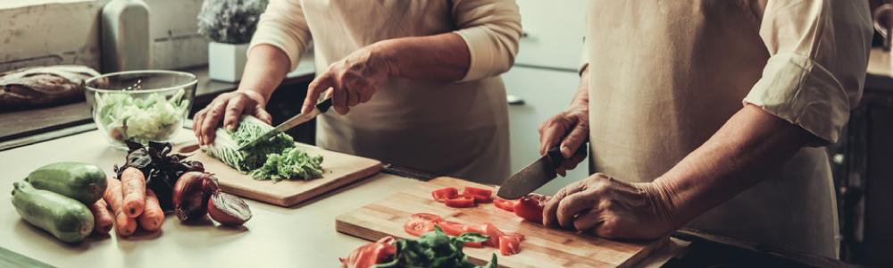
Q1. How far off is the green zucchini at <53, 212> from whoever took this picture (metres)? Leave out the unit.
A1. 1.60

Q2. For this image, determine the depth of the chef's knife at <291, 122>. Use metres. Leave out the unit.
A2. 2.03

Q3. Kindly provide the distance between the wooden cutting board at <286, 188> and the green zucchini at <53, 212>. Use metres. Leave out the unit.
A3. 0.42

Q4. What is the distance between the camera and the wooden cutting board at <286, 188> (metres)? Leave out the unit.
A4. 1.86

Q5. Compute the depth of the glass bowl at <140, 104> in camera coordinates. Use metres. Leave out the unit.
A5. 2.14

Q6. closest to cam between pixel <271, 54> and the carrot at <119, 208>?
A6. carrot at <119, 208>

